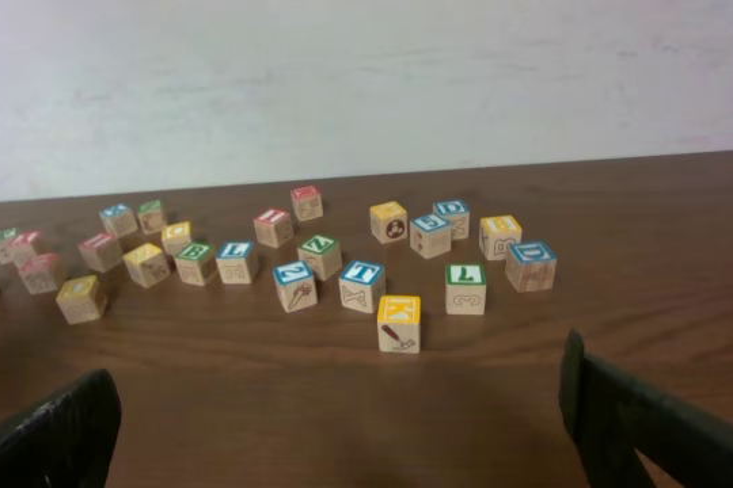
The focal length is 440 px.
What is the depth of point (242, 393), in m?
0.312
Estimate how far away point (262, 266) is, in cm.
44.9
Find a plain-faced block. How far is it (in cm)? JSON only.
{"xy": [531, 259], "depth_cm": 35.5}
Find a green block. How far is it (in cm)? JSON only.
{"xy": [462, 273], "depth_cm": 35.0}
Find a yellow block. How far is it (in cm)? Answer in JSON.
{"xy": [398, 307], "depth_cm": 32.4}
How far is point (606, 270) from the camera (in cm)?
37.8
